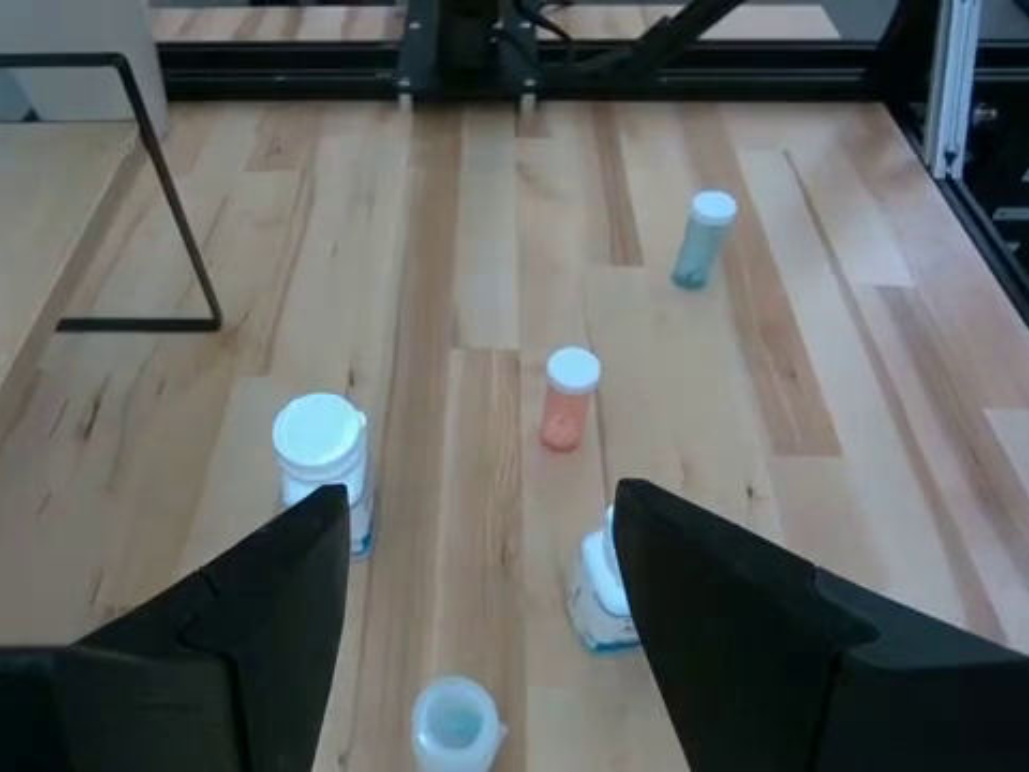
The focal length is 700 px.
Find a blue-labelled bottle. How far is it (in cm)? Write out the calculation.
Pixel: (712, 204)
Opposite edges: (692, 288), (719, 191)
Size in pixels = √((719 - 692)² + (288 - 191)²) = 101 px
Actual size ≈ 6.4 cm
Depth = focal length · actual size / size in pixels = 700 · 6.4 / 101 = 44.4 cm
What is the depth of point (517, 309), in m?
0.46
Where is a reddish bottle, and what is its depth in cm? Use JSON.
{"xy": [573, 365], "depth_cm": 34.8}
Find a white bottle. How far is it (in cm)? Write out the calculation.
Pixel: (320, 425)
Opposite edges: (282, 479), (366, 472)
Size in pixels = √((366 - 282)² + (479 - 472)²) = 84 px
Actual size ≈ 3.6 cm
Depth = focal length · actual size / size in pixels = 700 · 3.6 / 84 = 30.0 cm
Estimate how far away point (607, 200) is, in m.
0.53
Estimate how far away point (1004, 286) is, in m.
0.46
